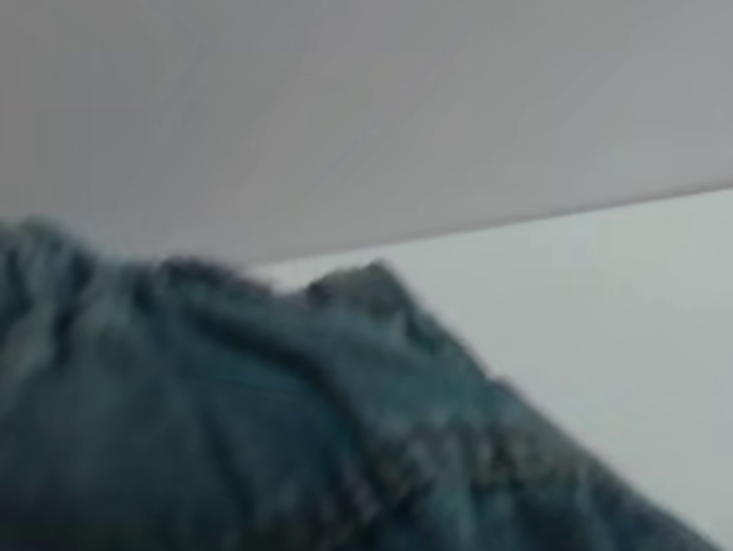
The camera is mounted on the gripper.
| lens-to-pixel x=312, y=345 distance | 11.0 in |
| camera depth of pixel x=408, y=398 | 10.4 in |
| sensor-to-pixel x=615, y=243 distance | 20.3 in |
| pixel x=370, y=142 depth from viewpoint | 17.9 in |
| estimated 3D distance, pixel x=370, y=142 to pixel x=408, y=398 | 7.9 in |
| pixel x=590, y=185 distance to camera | 21.0 in |
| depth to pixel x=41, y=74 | 14.5 in |
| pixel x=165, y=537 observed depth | 10.1 in |
